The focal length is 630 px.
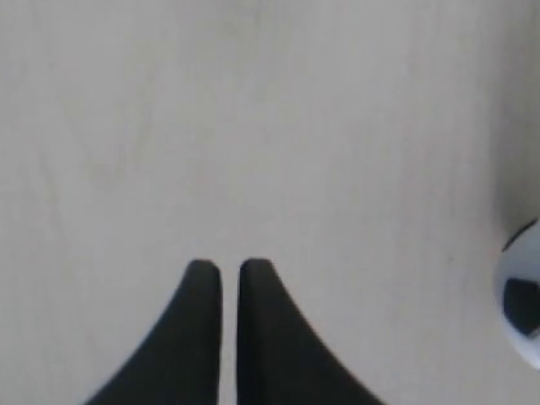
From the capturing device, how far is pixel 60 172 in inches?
5.66

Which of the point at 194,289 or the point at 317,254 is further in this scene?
the point at 317,254

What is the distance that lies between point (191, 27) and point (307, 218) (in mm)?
51

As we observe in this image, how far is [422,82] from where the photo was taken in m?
0.138

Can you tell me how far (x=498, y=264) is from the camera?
0.133 metres

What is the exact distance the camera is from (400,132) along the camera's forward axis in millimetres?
142

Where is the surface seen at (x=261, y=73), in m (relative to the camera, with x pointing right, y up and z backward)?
(-0.002, 0.028, -0.137)

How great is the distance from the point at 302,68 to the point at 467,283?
0.206 ft

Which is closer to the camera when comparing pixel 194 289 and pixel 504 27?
pixel 194 289

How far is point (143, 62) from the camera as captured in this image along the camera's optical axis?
0.137 m

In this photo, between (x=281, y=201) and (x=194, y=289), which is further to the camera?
(x=281, y=201)

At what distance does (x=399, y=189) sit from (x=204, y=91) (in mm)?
49

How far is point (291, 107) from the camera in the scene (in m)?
0.140

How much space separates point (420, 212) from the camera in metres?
0.147

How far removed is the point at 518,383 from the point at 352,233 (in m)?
0.054

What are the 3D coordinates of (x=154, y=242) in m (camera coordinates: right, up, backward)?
(-0.027, -0.009, -0.149)

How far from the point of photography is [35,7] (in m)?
0.133

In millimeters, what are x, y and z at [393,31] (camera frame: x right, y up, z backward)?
(27, 37, -135)

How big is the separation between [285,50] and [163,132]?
0.033 m

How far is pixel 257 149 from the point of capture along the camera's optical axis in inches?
5.60

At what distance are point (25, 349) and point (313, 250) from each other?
0.074 m
